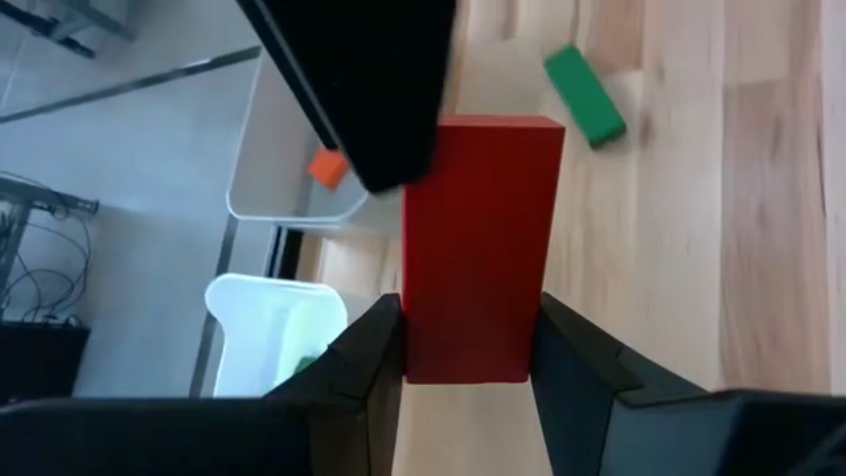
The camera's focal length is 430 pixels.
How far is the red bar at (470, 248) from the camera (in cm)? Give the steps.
Physical size ≈ 2.9 cm
Edges: (402, 239), (544, 259)
Size in pixels = √((544 − 402)² + (259 − 239)²) = 143 px
Distance from the camera = focal length × physical size ÷ size in pixels = 430 × 2.9 ÷ 143 = 8.7 cm
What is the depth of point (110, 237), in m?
2.243
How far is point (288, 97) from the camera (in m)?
0.373
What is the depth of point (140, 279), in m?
2.012
